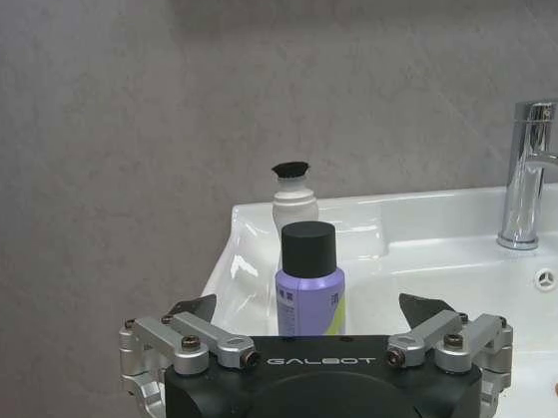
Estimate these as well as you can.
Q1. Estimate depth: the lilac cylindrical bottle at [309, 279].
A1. approximately 0.232m

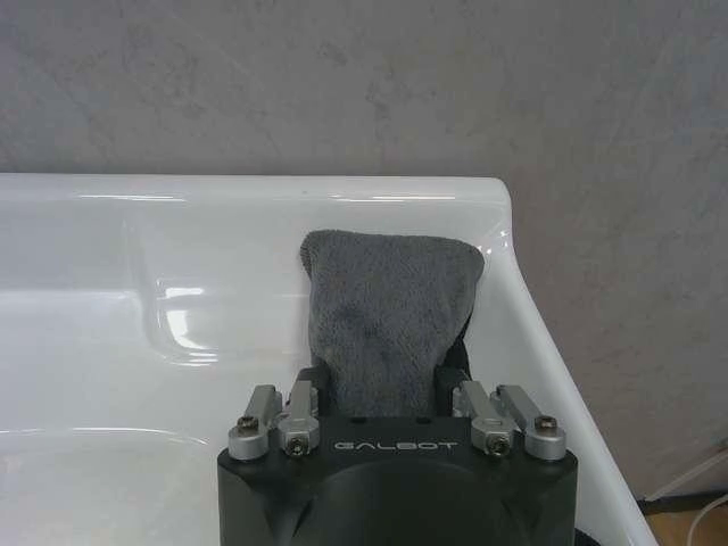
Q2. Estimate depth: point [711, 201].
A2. approximately 0.336m

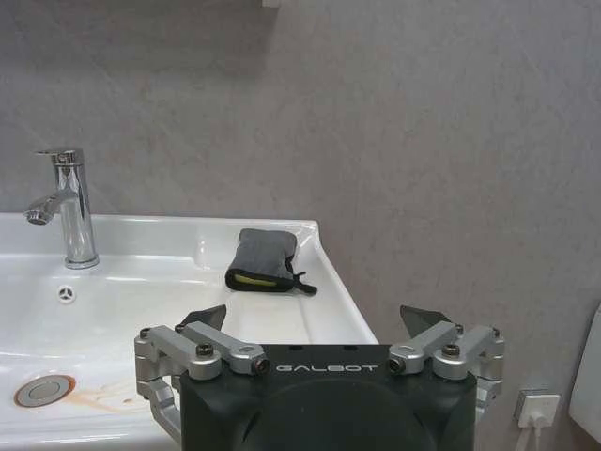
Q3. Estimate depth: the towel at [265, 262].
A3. approximately 0.547m

